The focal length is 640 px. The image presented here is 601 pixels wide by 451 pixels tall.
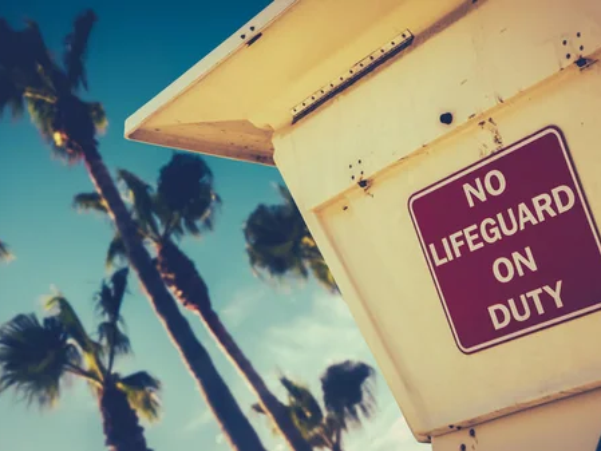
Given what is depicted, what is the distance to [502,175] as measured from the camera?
1.50 metres

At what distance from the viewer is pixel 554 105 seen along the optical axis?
4.63ft

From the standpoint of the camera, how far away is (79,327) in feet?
31.4

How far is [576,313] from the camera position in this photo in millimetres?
1433

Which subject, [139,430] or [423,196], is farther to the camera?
[139,430]

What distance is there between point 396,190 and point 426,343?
0.40m

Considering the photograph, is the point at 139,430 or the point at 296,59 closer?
the point at 296,59

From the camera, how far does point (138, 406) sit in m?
9.69

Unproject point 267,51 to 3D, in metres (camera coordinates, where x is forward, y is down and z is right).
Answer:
(1.67, -0.45, -0.09)

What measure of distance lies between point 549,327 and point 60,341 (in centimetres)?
884

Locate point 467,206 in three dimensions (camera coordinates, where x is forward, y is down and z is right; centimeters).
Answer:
(155, -5, 40)

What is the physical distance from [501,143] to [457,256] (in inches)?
11.4

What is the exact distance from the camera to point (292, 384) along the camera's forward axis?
40.8 ft

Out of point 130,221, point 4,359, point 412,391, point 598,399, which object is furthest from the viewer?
point 130,221

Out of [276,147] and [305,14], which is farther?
[276,147]

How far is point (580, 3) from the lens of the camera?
4.36 feet

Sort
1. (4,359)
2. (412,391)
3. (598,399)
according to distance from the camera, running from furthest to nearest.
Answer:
(4,359), (412,391), (598,399)

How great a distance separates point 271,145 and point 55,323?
814 cm

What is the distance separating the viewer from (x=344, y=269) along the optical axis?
5.82 feet

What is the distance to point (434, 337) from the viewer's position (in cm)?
165

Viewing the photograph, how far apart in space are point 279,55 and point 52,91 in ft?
32.3

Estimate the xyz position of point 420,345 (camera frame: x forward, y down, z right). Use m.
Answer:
(1.68, 0.31, 0.31)

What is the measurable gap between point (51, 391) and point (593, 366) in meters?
8.76
